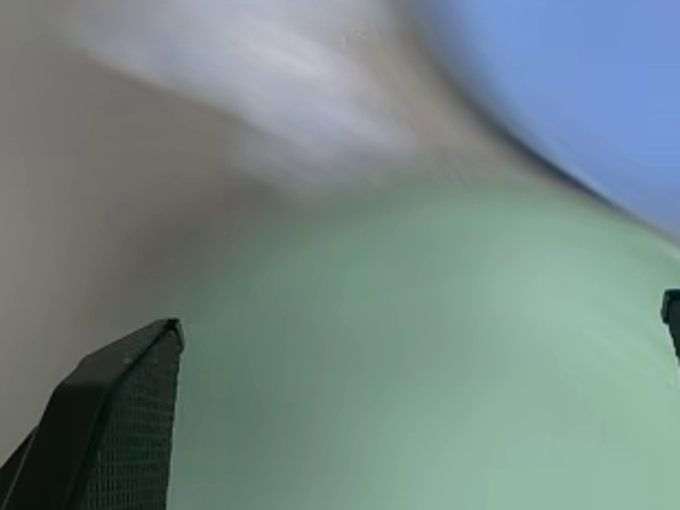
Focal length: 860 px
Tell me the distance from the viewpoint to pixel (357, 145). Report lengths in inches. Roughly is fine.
about 10 inches
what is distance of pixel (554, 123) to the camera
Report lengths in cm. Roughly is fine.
about 24 centimetres
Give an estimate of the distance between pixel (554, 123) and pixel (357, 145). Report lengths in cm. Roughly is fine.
about 6 centimetres
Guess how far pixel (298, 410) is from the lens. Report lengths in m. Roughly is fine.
about 0.23 metres
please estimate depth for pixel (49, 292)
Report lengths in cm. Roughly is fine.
about 24 centimetres
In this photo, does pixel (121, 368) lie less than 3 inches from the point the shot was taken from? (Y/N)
N
